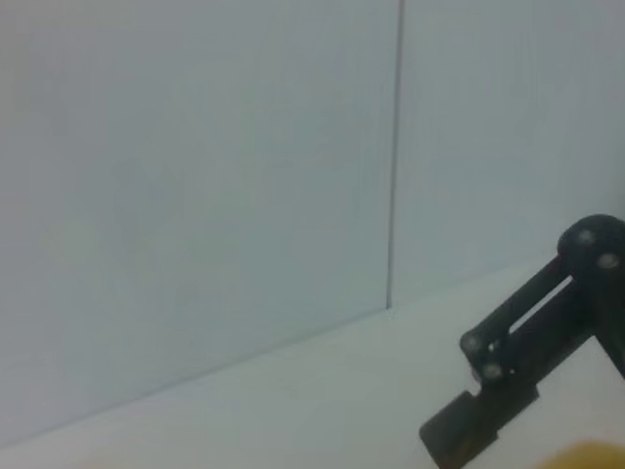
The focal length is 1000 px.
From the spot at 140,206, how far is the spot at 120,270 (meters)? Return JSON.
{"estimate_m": 0.034}
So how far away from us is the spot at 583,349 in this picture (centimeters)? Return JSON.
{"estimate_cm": 64.0}
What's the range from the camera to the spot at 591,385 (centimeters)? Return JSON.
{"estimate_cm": 58.2}
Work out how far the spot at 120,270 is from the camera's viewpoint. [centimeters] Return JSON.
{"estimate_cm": 50.0}
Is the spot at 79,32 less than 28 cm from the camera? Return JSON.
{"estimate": false}
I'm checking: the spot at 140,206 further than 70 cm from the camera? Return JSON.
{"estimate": false}
